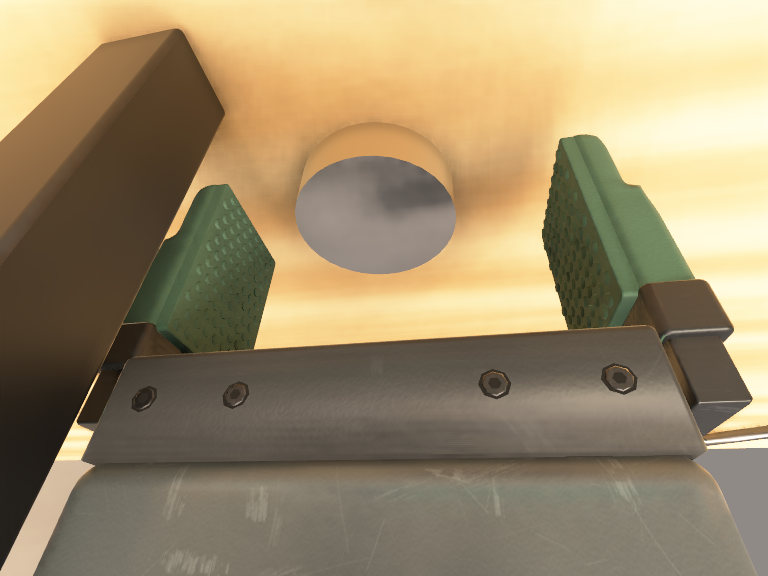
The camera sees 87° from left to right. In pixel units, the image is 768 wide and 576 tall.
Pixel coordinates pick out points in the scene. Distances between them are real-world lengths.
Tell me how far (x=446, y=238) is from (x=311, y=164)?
5.4 cm

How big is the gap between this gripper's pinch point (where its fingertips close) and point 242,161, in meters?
0.059

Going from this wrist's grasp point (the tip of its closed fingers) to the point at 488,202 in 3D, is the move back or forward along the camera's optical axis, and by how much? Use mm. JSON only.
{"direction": "forward", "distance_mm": 26}

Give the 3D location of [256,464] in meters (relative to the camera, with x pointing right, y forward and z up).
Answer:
(-0.020, 0.062, -0.027)

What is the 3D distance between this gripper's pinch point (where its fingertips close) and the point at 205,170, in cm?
7.3

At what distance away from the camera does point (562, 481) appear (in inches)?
2.04

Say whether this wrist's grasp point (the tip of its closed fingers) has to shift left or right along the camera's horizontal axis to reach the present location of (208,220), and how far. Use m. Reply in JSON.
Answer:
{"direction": "left", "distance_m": 0.052}

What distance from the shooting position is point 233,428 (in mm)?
65

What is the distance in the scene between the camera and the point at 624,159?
138 millimetres

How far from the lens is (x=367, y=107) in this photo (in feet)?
0.413

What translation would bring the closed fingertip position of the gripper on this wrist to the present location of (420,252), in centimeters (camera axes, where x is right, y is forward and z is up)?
(1.1, 2.3, -1.1)

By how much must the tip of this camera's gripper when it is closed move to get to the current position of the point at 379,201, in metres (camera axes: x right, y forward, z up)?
(-0.004, 0.004, 0.004)

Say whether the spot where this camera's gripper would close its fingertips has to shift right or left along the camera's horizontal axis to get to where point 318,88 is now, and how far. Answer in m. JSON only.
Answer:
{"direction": "left", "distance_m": 0.023}

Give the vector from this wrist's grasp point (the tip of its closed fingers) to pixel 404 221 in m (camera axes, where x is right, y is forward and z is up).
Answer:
(0.004, 0.011, -0.002)

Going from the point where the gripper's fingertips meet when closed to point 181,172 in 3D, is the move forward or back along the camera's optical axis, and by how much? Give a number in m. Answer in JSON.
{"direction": "back", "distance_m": 0.026}

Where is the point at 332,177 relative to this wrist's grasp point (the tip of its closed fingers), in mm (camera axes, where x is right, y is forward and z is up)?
(-19, -3, 10)

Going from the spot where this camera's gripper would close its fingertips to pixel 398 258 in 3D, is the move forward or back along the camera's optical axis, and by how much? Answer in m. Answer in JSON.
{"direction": "forward", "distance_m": 0.027}

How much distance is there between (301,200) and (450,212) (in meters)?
0.050

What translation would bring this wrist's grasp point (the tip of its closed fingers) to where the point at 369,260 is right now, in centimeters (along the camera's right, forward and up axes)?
(-0.9, 2.8, -1.4)

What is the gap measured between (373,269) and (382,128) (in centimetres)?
5.5
